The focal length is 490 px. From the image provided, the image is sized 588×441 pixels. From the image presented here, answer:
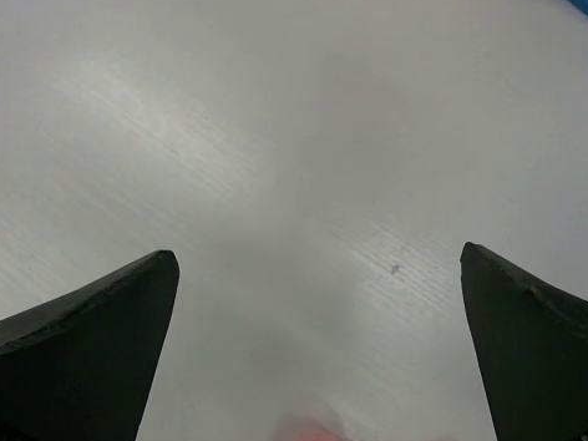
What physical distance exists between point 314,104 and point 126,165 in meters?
0.12

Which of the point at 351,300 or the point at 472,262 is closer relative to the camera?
the point at 472,262

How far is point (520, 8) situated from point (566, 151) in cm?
10.2

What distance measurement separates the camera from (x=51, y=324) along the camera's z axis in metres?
0.09

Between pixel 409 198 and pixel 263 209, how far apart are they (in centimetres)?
8.9

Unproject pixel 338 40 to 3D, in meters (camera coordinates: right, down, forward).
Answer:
(0.029, -0.116, 0.311)

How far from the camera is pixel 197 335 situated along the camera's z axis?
29.5cm

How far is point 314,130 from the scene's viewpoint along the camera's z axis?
30.5cm

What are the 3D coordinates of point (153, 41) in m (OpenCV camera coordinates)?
(-0.089, -0.114, 0.314)

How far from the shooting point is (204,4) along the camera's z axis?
31.6cm

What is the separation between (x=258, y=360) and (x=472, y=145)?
7.30 inches

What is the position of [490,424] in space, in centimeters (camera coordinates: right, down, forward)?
(11.5, 12.0, 28.5)

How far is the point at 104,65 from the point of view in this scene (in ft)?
1.03

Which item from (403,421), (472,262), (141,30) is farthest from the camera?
(141,30)

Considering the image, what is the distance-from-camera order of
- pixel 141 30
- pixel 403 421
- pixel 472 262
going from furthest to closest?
1. pixel 141 30
2. pixel 403 421
3. pixel 472 262

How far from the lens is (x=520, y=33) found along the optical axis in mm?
309

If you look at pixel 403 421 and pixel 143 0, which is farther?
pixel 143 0

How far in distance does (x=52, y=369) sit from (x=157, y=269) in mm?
48

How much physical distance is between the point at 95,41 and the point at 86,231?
0.393ft

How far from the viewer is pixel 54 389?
0.295 ft

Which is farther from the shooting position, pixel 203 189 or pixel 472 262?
pixel 203 189

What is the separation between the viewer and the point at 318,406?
11.37 inches

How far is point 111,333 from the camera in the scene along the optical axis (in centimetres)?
11.1
